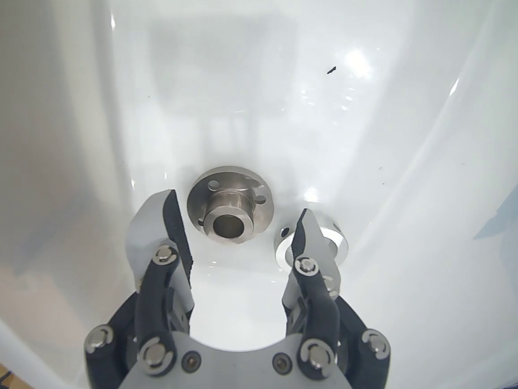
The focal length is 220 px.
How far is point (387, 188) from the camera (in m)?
0.135
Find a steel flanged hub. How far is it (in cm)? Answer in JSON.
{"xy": [230, 210], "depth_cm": 11.8}
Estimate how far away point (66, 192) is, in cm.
11.3
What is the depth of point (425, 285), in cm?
18.7
